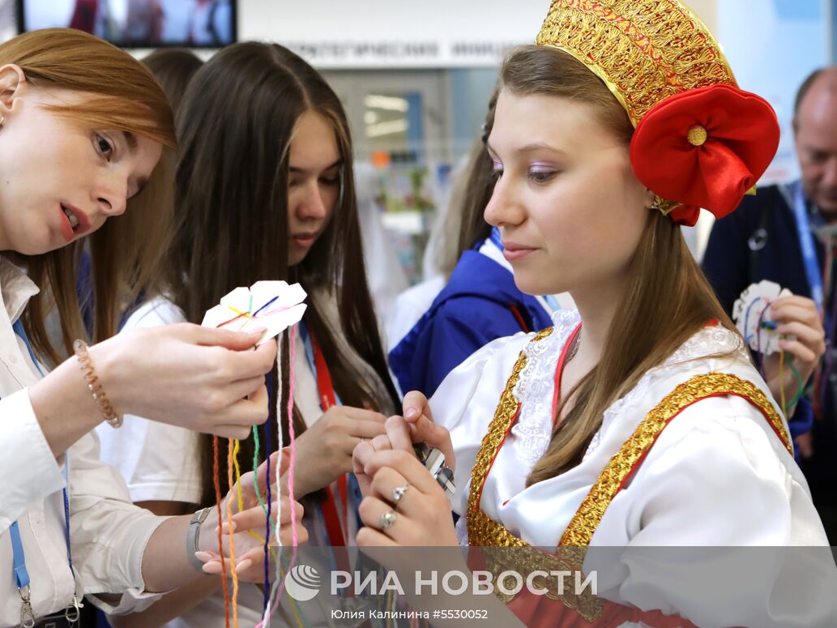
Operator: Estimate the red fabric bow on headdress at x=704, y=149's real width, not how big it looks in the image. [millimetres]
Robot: 124 millimetres
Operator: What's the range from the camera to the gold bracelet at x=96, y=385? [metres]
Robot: 1.29 metres
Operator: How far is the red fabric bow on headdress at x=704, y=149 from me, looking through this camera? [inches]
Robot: 55 inches
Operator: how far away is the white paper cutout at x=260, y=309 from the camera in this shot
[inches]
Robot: 53 inches
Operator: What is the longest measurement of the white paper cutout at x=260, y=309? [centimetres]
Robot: 8 centimetres
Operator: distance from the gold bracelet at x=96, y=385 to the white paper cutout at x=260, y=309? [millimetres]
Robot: 157 millimetres
